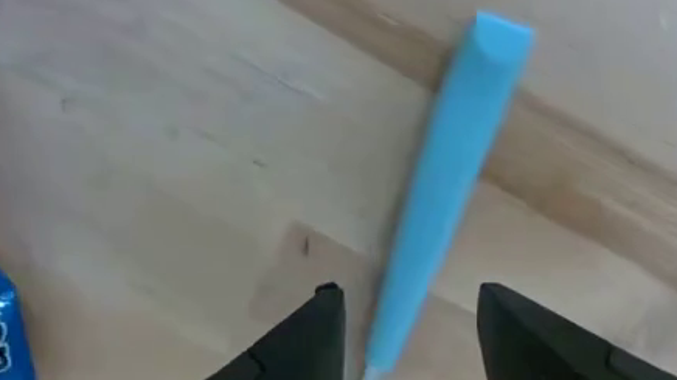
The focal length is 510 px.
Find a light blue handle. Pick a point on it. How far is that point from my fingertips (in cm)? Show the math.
Where the fingertips would meet: at (423, 314), depth ≈ 10.9 cm
Light blue handle: at (492, 53), depth ≈ 11.1 cm
Forward = object depth − fingertip depth = 11.1 − 10.9 = 0.2 cm
Right of the fingertips ≈ 1.6 cm
Down from the fingertips ≈ -5.7 cm
Distance = √(forward² + right² + down²) = √(0.2² + 1.6² + (-5.7)²) = 5.9 cm
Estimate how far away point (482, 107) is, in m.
0.11
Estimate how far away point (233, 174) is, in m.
0.13
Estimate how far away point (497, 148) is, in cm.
12.5
